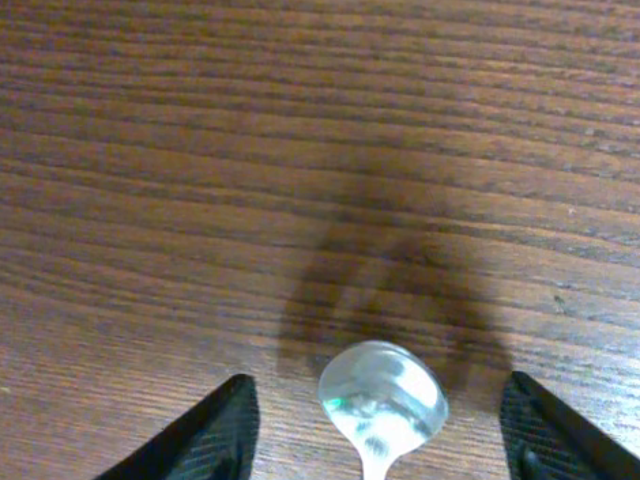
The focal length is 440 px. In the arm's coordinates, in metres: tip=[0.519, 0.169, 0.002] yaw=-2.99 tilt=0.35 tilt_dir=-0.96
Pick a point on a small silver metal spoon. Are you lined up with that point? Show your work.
Small silver metal spoon: pixel (381, 393)
Where the gripper would land: (377, 396)
Error right in the image ≈ 0.003 m
Error up in the image ≈ 0.006 m
Image right, in the arm's axes = (cos(yaw), sin(yaw)) = (cos(-2.99), sin(-2.99)) = (-0.989, -0.151)
Image up, in the arm's axes = (-sin(yaw), cos(yaw)) = (0.151, -0.989)
Move = error right × image right + error up × image up = 0.003 × (-0.989, -0.151) + 0.006 × (0.151, -0.989) = (-0.002, -0.006) m
Goal = tip + move = (0.519, 0.169) + (-0.002, -0.006) = (0.517, 0.163) m
Distance to move = √((-0.002)² + (-0.006)²) = 0.006 m
Lined up (within 0.02 m)? 0.006 < 0.02, so yes
